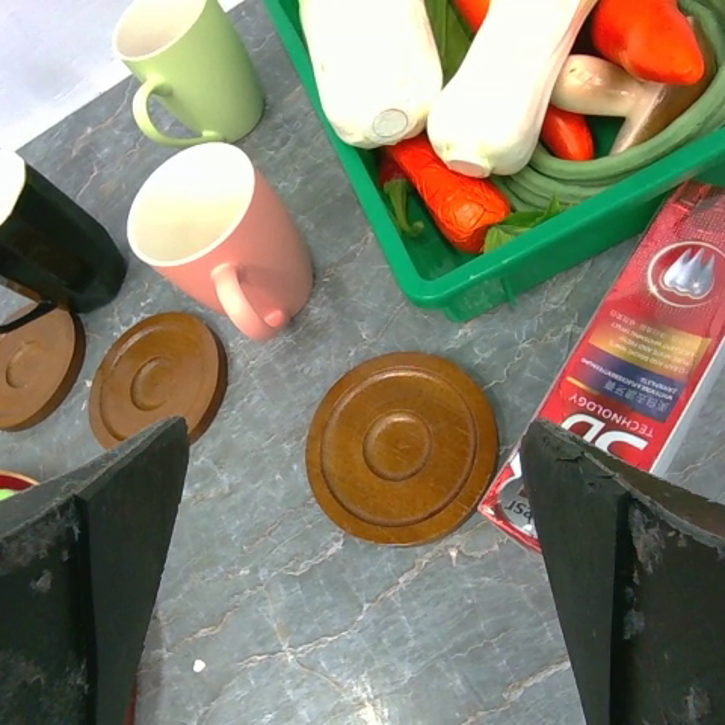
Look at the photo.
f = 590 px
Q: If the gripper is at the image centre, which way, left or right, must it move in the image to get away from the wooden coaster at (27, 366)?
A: right
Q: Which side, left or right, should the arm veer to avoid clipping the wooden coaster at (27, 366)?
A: right
